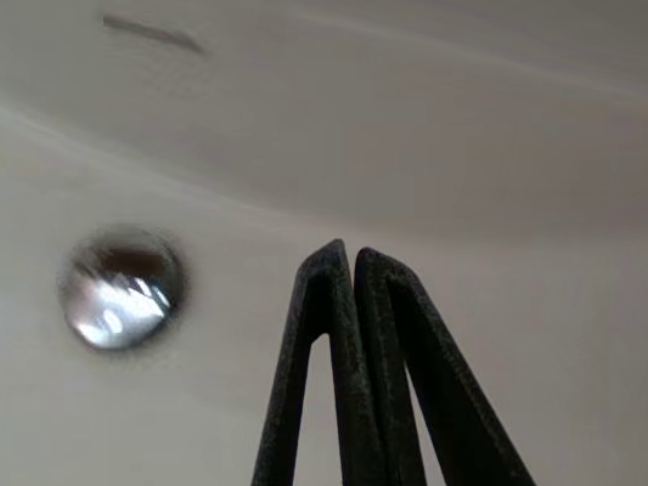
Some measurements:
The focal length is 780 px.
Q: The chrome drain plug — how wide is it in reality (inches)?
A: Around 2.6 in, I'd say.
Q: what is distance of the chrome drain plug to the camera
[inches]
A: The depth is 16.0 in.
